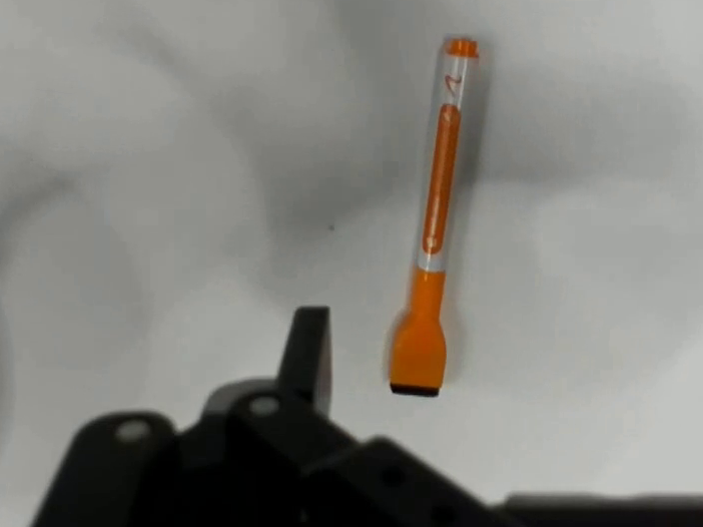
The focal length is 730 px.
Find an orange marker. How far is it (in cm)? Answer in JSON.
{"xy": [420, 336], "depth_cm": 24.9}
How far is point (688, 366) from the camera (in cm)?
27.1
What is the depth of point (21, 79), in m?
0.230
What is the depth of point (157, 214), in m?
0.245
